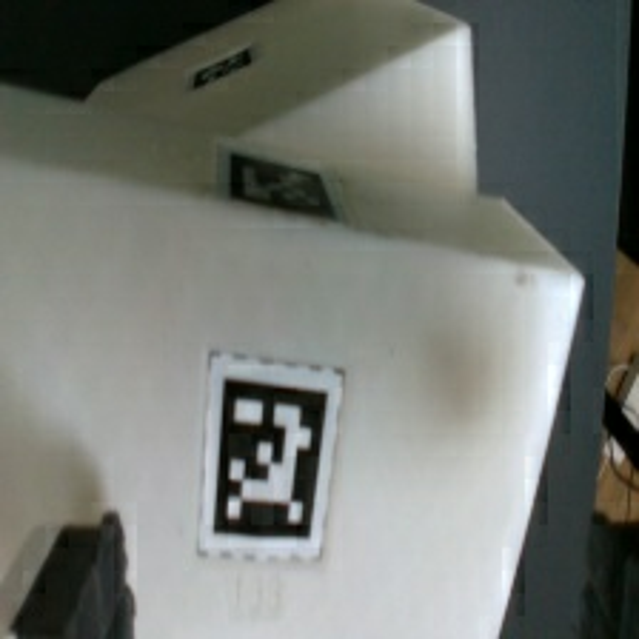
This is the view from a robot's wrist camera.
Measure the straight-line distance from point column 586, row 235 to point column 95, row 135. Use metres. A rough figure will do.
0.30 m.

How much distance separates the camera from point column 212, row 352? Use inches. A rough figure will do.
3 in.

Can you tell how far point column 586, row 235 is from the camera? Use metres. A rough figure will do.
0.29 m.

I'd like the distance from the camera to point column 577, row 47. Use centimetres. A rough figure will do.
26 cm.

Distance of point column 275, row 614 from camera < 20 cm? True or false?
True.

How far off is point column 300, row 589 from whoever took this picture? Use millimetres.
93 mm.

